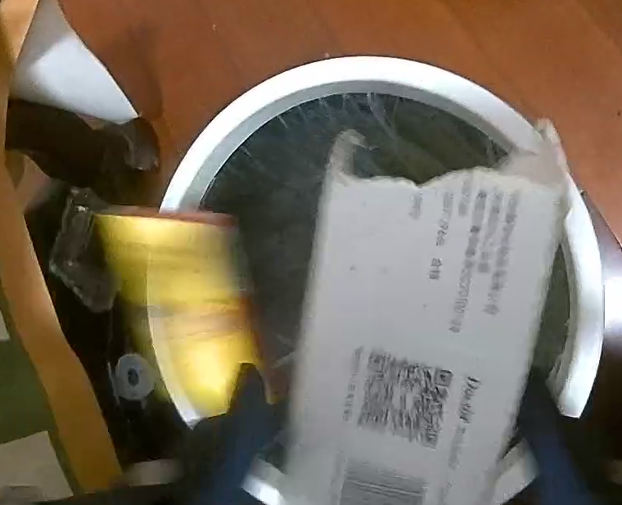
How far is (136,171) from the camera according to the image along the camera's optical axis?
64.9cm

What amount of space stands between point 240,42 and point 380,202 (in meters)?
0.563

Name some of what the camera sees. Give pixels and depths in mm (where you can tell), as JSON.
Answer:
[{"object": "bin", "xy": [585, 279], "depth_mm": 193}, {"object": "yellow carton", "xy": [184, 312]}, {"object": "torn white box", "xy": [430, 369], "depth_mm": 101}]

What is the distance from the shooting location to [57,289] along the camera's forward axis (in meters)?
0.588

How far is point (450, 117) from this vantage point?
0.238 m

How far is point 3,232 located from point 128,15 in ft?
1.575

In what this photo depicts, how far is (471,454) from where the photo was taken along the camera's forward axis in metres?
0.093

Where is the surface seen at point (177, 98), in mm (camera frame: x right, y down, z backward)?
(-184, -203, -641)

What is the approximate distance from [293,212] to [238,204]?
51 millimetres

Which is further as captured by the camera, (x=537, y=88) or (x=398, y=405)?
(x=537, y=88)

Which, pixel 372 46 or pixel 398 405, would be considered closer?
pixel 398 405

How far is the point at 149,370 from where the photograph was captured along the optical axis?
534 mm

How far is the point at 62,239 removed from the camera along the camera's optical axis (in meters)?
0.597

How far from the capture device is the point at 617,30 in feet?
1.335

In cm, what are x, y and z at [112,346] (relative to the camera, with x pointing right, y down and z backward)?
(-24.0, 11.1, -56.7)

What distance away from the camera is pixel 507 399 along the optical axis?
9.2 centimetres

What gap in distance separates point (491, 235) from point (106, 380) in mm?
549

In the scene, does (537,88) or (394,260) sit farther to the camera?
(537,88)
